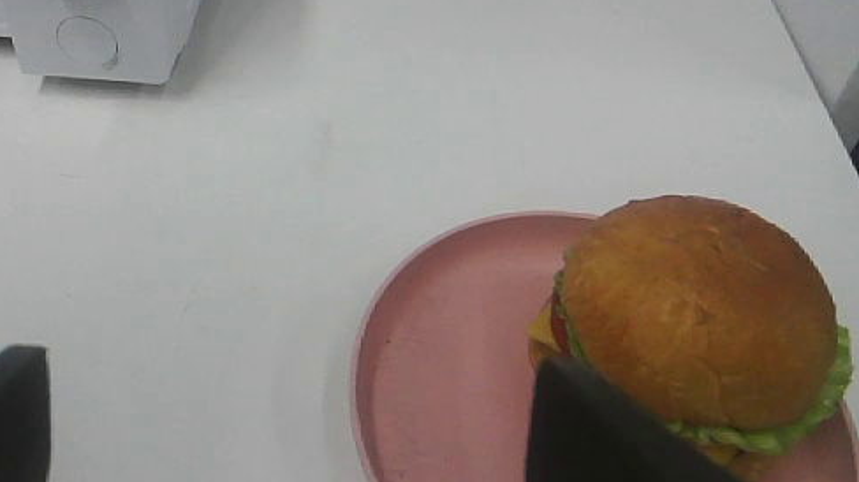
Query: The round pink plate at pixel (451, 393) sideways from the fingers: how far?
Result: 2.7in right
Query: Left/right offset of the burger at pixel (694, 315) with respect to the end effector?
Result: 5.3in right
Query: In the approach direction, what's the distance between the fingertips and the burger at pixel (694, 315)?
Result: roughly 6.1in
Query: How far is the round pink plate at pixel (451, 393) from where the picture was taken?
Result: roughly 14.8in
